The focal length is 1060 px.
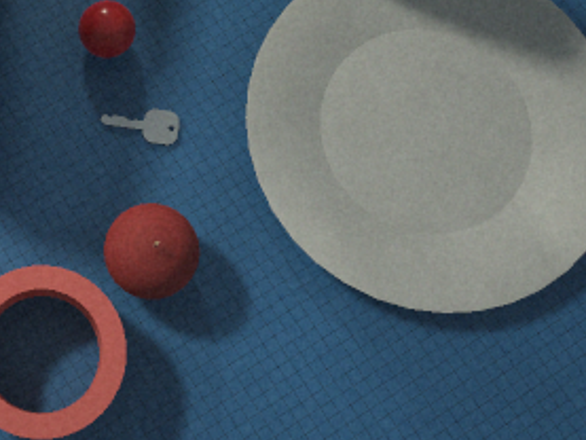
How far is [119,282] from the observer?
0.675 metres

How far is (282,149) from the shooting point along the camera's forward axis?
0.737 meters

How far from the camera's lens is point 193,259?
67.8 cm

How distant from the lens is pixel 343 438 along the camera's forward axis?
72.6 cm

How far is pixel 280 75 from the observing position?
744 millimetres

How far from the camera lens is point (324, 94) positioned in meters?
0.759

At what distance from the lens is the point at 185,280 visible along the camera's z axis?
679 mm

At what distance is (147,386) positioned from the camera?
70.3cm
